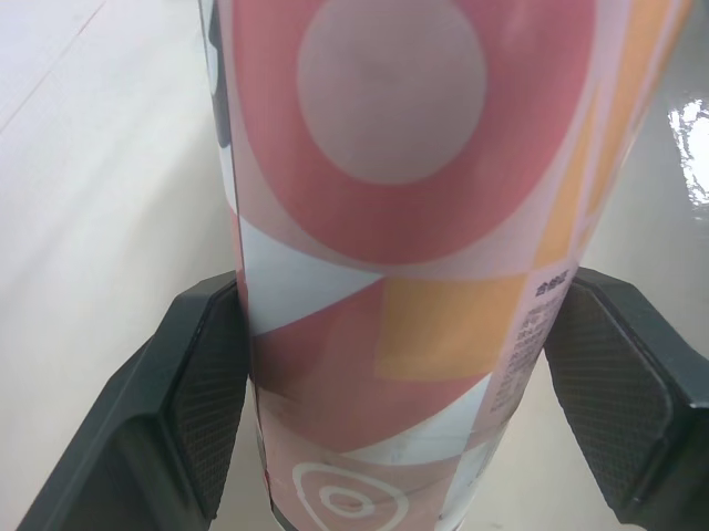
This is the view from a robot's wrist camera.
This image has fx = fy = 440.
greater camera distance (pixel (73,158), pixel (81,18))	pixel (81,18)
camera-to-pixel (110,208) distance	19.4 centimeters
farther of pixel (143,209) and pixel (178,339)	pixel (143,209)
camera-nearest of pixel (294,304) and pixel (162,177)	pixel (294,304)
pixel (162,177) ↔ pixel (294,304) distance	16.7 centimeters
